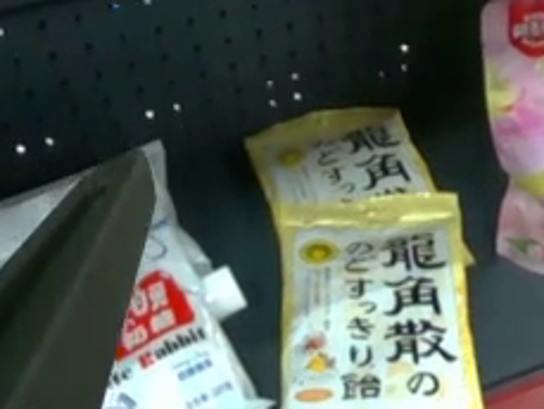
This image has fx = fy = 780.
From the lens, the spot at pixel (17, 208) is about 21.6 inches away.
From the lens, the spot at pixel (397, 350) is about 19.1 inches away.
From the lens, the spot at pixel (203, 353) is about 19.4 inches away.
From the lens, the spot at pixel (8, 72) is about 22.5 inches away.
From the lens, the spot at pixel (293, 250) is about 21.8 inches away.
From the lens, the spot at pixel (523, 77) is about 18.1 inches away.
